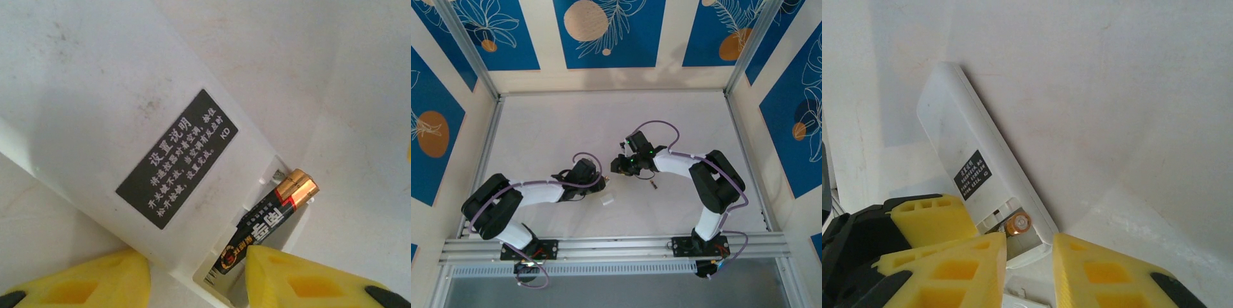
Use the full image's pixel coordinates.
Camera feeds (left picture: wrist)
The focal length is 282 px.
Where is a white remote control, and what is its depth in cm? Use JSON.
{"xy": [103, 113], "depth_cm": 6.7}
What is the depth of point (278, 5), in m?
0.12
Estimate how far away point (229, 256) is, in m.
0.09
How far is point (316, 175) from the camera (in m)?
0.13
